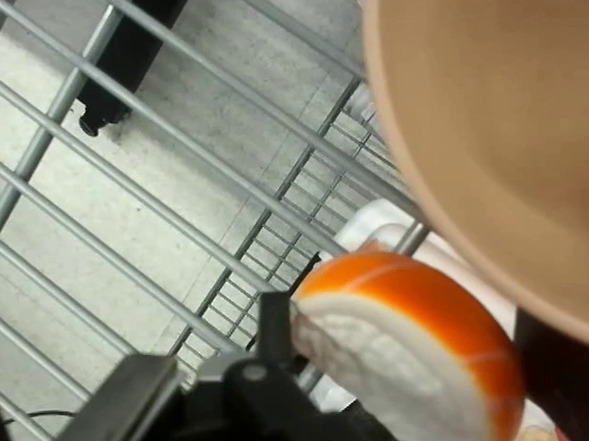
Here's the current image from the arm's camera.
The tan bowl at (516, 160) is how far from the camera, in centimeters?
~13.4 cm

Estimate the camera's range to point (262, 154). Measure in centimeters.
~92.2 cm

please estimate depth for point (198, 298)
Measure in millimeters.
~980 mm

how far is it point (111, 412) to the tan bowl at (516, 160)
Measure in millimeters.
~89 mm

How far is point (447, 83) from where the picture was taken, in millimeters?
~127 mm

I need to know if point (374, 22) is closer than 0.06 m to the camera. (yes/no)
no

